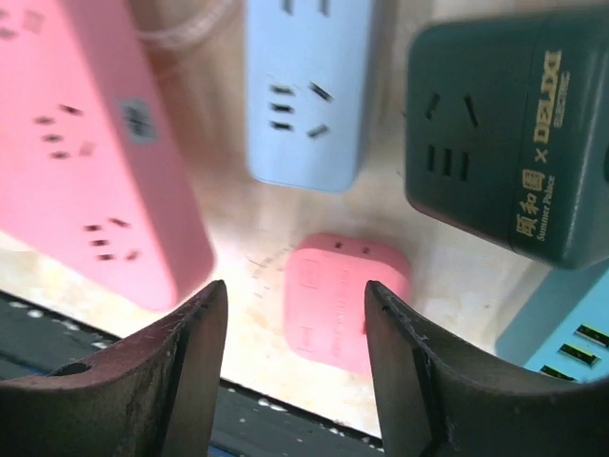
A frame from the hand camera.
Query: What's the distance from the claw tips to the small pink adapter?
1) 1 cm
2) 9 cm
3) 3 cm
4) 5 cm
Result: 4) 5 cm
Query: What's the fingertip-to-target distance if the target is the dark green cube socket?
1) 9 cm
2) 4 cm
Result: 1) 9 cm
